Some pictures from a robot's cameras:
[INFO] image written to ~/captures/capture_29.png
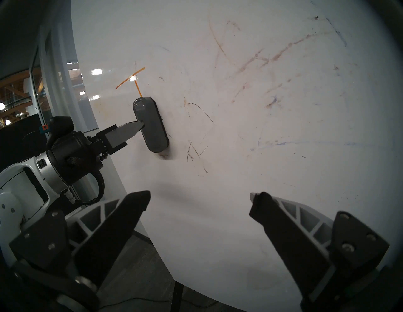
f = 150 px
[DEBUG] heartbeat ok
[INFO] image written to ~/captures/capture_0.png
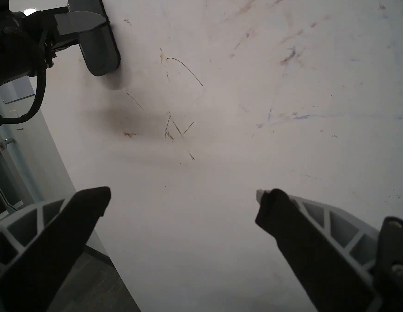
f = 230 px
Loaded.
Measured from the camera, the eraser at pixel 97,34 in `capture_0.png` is 28 cm away.
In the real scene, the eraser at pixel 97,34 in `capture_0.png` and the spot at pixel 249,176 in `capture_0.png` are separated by 29 cm, point to point.
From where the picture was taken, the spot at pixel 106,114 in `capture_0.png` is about 37 cm away.
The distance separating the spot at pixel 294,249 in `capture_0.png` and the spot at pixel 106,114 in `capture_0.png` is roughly 37 cm.
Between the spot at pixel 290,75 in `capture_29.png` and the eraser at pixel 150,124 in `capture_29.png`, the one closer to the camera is the spot at pixel 290,75 in `capture_29.png`.
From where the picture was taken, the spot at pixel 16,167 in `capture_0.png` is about 144 cm away.
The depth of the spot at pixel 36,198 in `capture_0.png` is 159 cm.
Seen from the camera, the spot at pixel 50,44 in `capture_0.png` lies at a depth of 21 cm.
